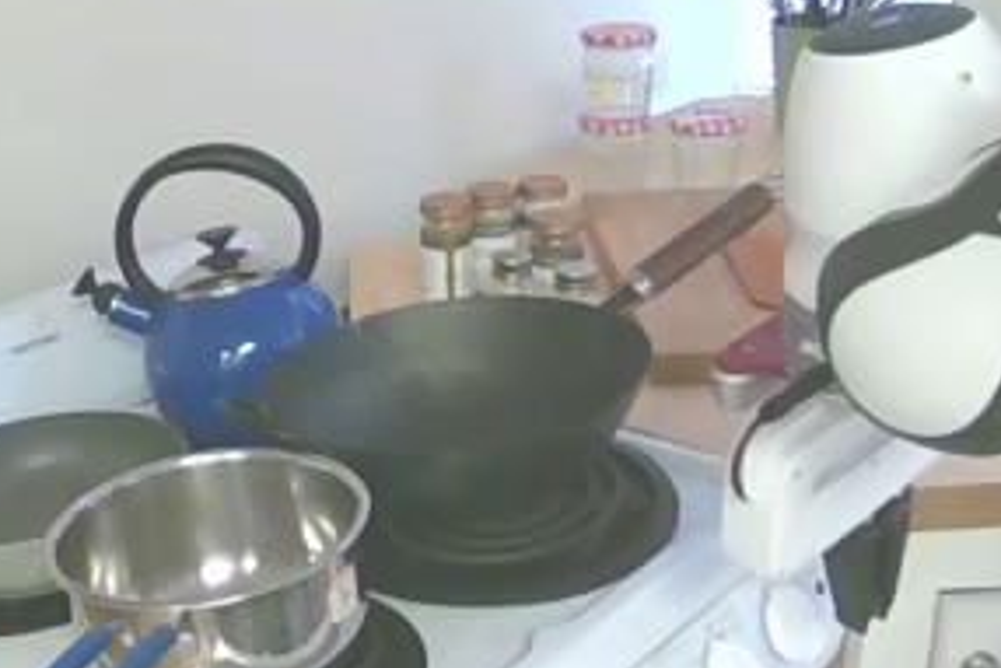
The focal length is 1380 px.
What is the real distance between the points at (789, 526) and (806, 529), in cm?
1.7
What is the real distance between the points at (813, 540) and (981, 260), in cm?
23.0
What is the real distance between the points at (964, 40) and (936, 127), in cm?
3.7
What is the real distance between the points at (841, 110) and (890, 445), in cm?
19.1
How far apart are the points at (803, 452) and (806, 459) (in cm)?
0.5
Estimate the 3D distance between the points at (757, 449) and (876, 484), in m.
0.093
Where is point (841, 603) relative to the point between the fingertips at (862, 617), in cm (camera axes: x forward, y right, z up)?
-0.6, -1.4, 0.9
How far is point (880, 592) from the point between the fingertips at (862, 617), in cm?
2.9
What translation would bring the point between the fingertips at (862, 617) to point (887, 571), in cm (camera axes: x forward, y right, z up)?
-2.6, 0.3, 3.0
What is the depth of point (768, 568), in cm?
66.2
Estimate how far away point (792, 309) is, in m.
0.662
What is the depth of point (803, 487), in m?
0.649
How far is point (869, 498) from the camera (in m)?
0.691
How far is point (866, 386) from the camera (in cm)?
52.8
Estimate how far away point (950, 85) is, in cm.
56.6
